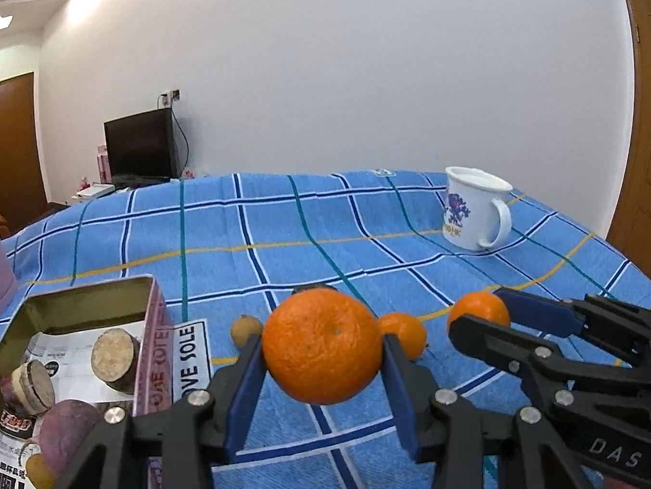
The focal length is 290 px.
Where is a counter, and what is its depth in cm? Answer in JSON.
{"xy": [427, 245], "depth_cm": 35.9}
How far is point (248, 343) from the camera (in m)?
0.105
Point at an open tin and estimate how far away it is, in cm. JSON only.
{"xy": [90, 296], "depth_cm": 19.0}
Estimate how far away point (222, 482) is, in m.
0.118
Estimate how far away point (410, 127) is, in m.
1.124
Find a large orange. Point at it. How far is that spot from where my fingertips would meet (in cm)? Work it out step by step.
Where the fingertips would meet: pixel (322, 343), depth: about 13.1 cm
Large orange: pixel (324, 347), depth: about 9.6 cm
Forward = object depth - fingertip depth = 9.6 - 13.1 = -3.5 cm
Right of the fingertips: about 0.1 cm
Down from the fingertips: about -0.8 cm
Straight-line distance = sqrt(forward^2 + right^2 + down^2) = sqrt((-3.5)^2 + 0.1^2 + (-0.8)^2) = 3.6 cm
